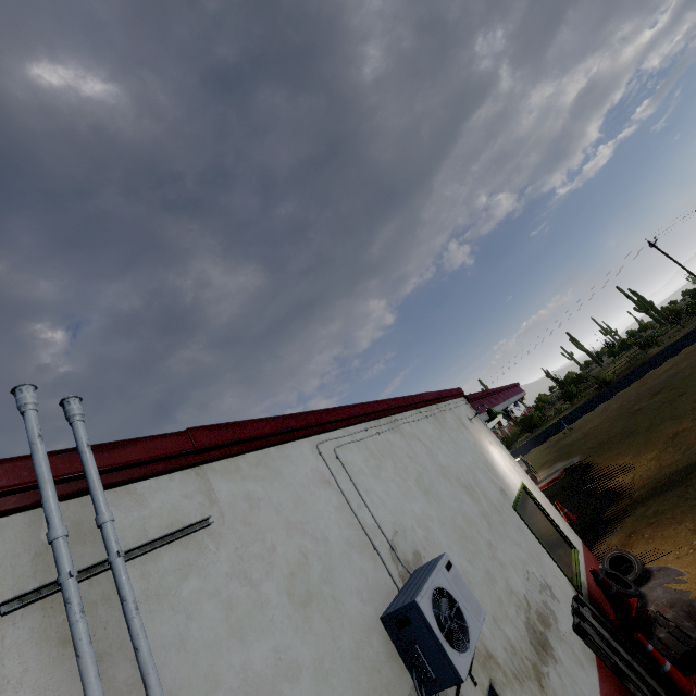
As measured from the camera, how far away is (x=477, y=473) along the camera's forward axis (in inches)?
246

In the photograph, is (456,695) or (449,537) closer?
(456,695)

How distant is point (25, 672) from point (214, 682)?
2.69 feet

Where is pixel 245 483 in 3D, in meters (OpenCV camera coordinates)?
(-0.79, 1.05, 2.69)

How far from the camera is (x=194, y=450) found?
8.13 feet

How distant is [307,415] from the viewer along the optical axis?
12.1 feet

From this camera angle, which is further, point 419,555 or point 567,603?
point 567,603

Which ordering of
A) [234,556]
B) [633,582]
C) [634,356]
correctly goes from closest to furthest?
1. [234,556]
2. [633,582]
3. [634,356]

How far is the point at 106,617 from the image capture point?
1646 mm

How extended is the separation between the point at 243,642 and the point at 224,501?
811 mm

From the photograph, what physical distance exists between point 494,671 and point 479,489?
2801mm

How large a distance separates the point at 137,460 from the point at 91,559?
0.55m

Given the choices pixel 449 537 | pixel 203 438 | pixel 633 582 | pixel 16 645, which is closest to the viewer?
pixel 16 645

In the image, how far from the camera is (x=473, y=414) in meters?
8.80

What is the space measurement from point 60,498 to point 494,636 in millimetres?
4021

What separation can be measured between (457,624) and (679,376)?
75.2 ft

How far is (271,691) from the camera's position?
1.90 meters

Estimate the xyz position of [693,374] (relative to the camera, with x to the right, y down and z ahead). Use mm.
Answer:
(17208, 1328, 17344)

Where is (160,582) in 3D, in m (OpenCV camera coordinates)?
(-1.02, 1.27, 1.89)

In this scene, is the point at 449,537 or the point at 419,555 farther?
the point at 449,537

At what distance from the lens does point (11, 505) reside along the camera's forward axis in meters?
1.64

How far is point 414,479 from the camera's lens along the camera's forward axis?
455 centimetres

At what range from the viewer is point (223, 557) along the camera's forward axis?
220 centimetres
